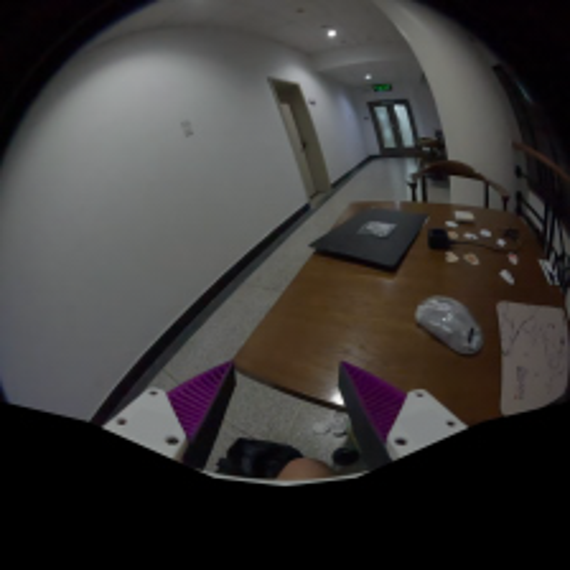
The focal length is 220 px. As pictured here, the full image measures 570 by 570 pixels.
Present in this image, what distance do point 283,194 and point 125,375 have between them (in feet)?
8.604

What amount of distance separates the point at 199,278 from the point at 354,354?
1.798 meters

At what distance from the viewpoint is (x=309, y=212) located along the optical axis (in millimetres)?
3230

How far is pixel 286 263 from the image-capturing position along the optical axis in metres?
2.282

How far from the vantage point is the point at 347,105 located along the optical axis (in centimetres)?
410.5

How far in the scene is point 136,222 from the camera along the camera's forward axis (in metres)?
1.288

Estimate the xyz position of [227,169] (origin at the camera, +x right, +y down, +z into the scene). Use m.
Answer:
(-0.550, -1.097, 1.875)

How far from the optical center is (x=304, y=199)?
10.050 ft

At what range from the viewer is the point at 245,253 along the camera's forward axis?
230.3cm

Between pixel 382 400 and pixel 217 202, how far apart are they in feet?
6.776

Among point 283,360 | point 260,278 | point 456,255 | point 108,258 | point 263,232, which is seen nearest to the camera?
point 283,360

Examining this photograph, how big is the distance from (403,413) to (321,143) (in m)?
4.174

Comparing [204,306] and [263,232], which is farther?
[263,232]

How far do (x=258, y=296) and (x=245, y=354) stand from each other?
162.3cm

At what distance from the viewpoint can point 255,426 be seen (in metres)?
1.009

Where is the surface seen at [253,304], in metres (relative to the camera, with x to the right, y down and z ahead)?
(-0.277, 0.170, 1.897)

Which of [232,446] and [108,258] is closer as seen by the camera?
[232,446]

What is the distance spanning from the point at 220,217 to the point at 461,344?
203.2 centimetres

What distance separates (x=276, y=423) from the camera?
3.263 feet

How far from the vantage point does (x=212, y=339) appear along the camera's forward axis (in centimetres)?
168.6

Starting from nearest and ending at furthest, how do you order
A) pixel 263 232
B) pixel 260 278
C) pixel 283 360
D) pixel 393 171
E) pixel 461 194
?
pixel 283 360 < pixel 461 194 < pixel 260 278 < pixel 263 232 < pixel 393 171

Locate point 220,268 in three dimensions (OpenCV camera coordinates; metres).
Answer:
(-0.621, -0.150, 2.055)
